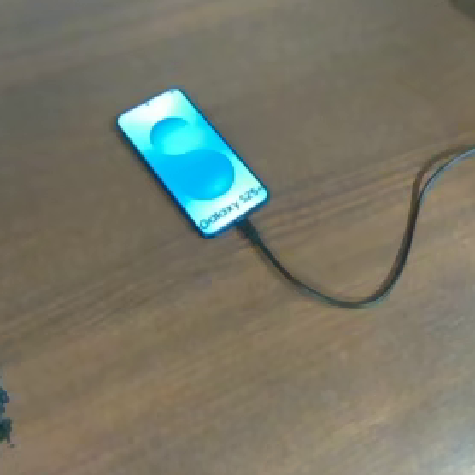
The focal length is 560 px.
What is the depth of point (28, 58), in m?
0.573
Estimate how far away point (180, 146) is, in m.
0.534
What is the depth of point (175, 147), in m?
0.533
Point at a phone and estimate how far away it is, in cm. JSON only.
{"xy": [216, 188], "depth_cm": 51.5}
